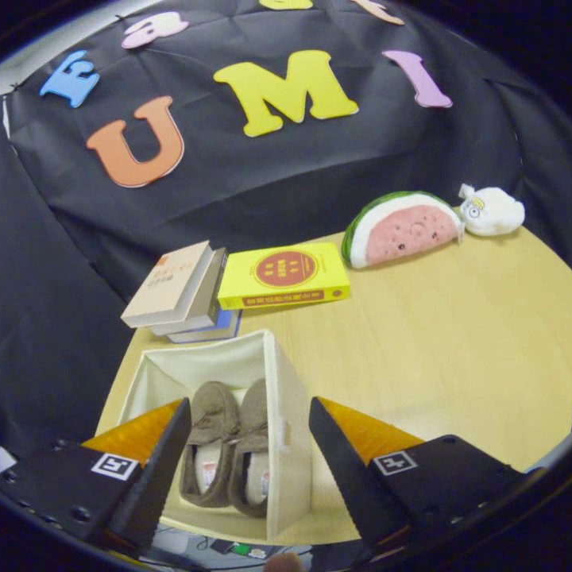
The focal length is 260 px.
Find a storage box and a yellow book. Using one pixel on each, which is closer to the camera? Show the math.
Storage box: pixel (246, 358), depth ≈ 31.0 cm
Yellow book: pixel (285, 275), depth ≈ 53.7 cm
Comparison: 31.0 < 53.7
Answer: storage box
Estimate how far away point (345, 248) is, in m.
0.549
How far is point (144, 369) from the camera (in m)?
0.323
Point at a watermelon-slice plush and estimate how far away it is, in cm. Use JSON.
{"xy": [405, 223], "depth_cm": 45.9}
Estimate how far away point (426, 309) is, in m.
0.396
